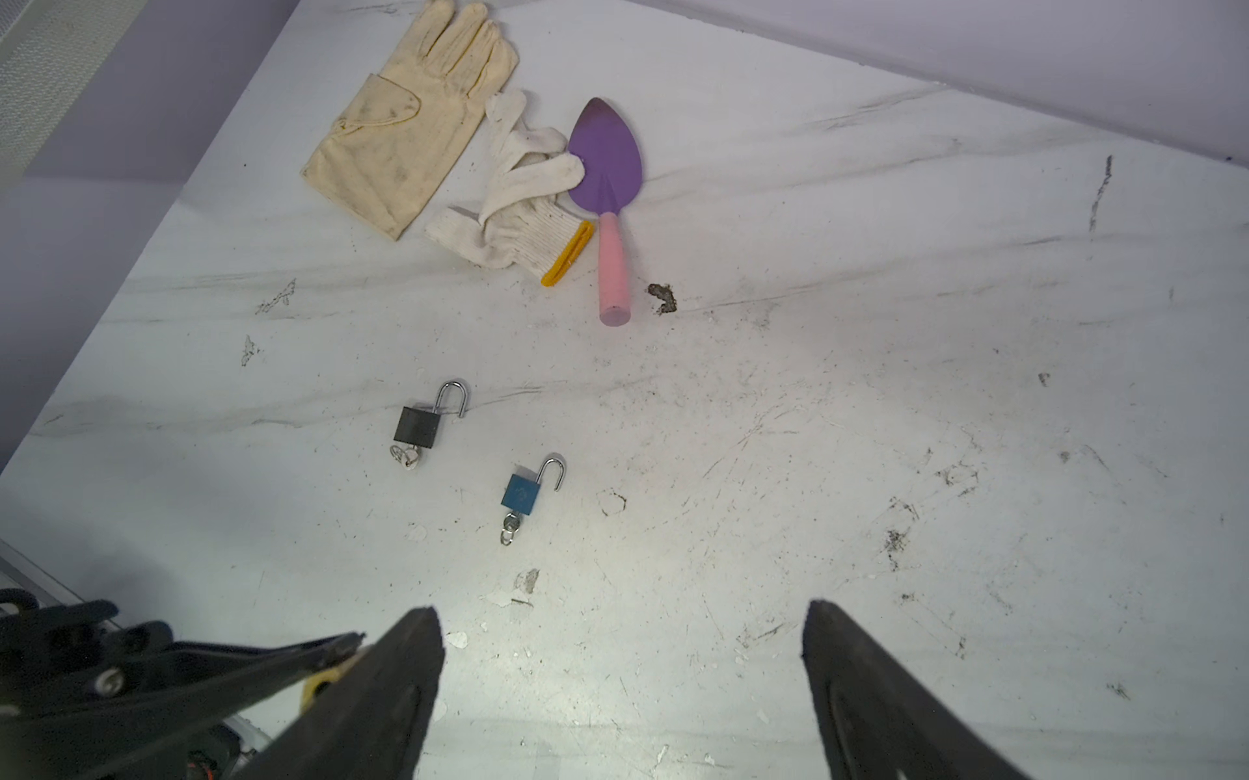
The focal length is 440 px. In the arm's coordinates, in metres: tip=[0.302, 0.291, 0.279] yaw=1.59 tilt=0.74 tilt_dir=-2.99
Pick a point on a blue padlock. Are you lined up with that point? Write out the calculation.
Blue padlock: at (522, 489)
Where the gripper would land, going straight down: (654, 537)
Gap right in the image ≈ -0.104 m
Gap up in the image ≈ 0.036 m
Image right, in the arm's axes = (cos(yaw), sin(yaw)) = (cos(1.59), sin(1.59)) = (-0.019, 1.000)
Image up, in the arm's axes = (-sin(yaw), cos(yaw)) = (-1.000, -0.019)
Move = gap right · image right + gap up · image up = -0.104 · (-0.019, 1.000) + 0.036 · (-1.000, -0.019) = (-0.034, -0.105) m
Goal = tip + move = (0.302, 0.291) + (-0.034, -0.105) = (0.268, 0.186) m
Length of the move = √((-0.034)² + (-0.105)²) = 0.110 m
Lined up (within 0.02 m)? 0.110 ≥ 0.02, so no
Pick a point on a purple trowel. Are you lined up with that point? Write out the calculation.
Purple trowel: at (600, 142)
Where the gripper would land, going straight down: (654, 537)
Gap right in the image ≈ -0.039 m
Gap up in the image ≈ 0.331 m
Image right, in the arm's axes = (cos(yaw), sin(yaw)) = (cos(1.59), sin(1.59)) = (-0.019, 1.000)
Image up, in the arm's axes = (-sin(yaw), cos(yaw)) = (-1.000, -0.019)
Move = gap right · image right + gap up · image up = -0.039 · (-0.019, 1.000) + 0.331 · (-1.000, -0.019) = (-0.330, -0.045) m
Goal = tip + move = (0.302, 0.291) + (-0.330, -0.045) = (-0.028, 0.246) m
Length of the move = √((-0.330)² + (-0.045)²) = 0.333 m
Lined up (within 0.02 m)? 0.333 ≥ 0.02, so no
